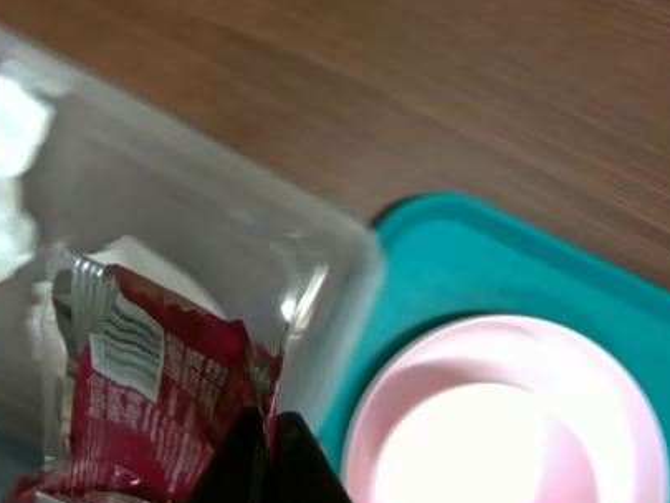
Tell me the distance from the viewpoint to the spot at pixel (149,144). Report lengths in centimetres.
About 31.5 cm
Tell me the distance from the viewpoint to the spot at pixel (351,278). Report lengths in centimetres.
About 23.7 cm
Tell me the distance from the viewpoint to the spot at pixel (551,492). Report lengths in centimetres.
About 33.3 cm
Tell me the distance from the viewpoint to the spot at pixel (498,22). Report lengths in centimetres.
About 35.2 cm
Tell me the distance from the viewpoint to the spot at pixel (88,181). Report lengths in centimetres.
About 30.9 cm
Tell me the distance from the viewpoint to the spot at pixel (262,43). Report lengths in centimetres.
About 33.1 cm
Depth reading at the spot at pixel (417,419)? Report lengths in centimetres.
About 32.5 cm
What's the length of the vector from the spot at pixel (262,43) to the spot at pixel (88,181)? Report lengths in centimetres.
About 13.7 cm
